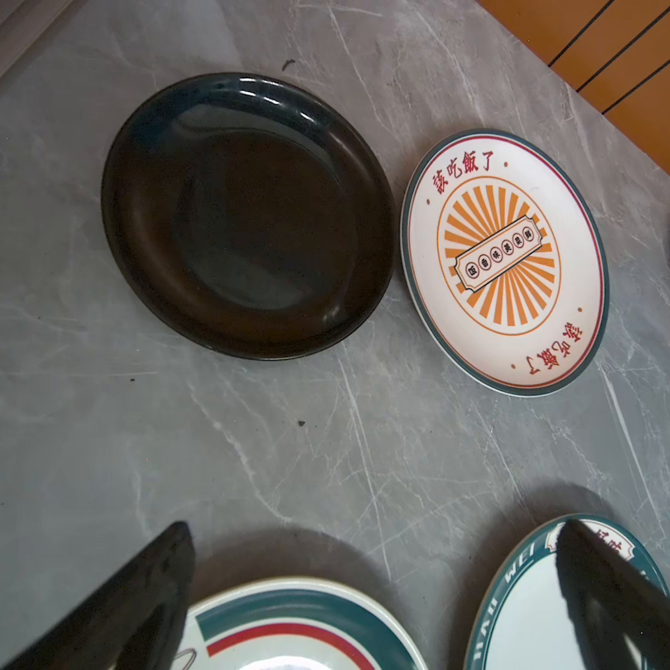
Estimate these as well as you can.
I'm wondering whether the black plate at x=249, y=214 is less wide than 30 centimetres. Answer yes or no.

yes

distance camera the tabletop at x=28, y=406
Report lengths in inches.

6.4

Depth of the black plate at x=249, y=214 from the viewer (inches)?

8.1

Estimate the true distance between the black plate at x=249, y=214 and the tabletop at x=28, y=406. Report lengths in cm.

12.9

